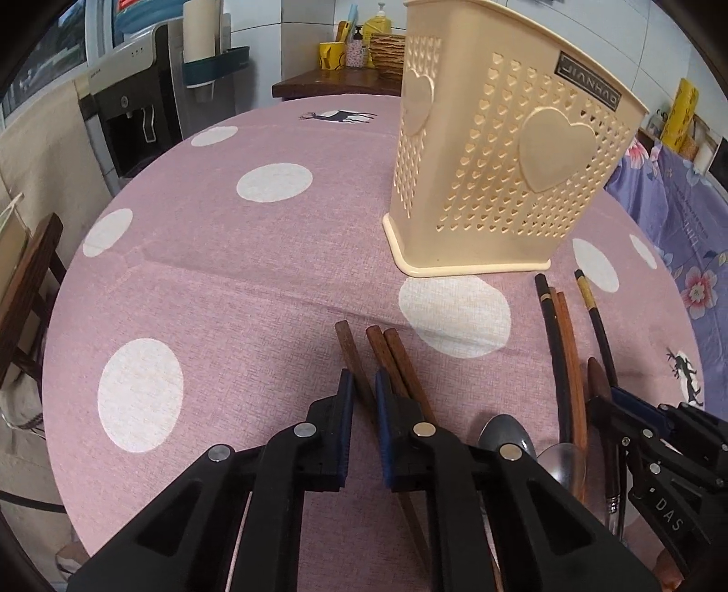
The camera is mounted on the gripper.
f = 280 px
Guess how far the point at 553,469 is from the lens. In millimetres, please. 95 mm.
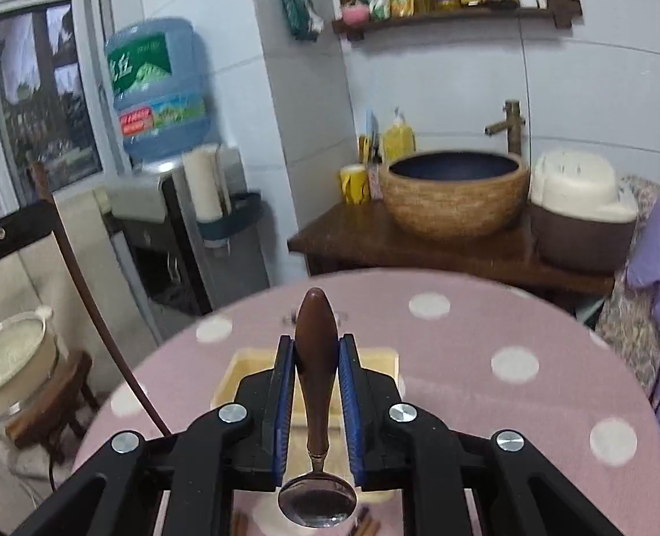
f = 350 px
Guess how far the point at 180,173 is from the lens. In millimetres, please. 778 mm.
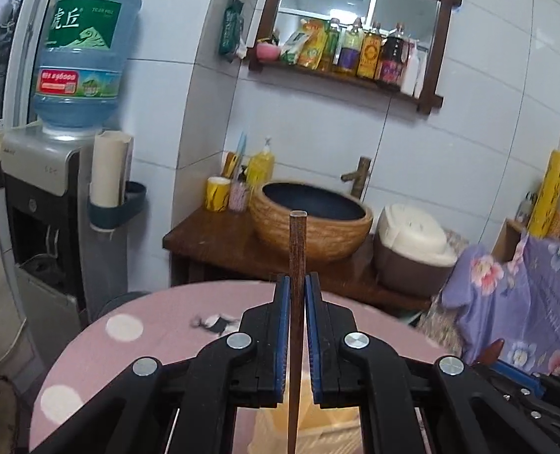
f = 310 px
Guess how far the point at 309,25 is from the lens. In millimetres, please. 899 mm.
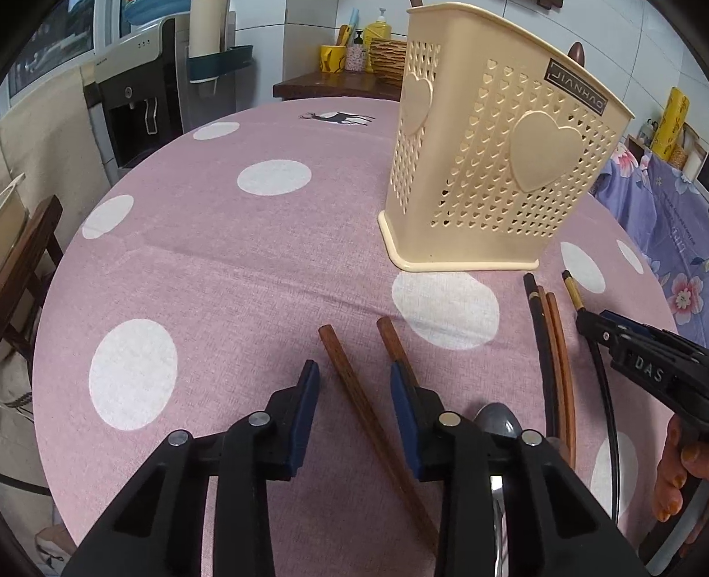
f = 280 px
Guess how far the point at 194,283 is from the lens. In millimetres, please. 152 mm.
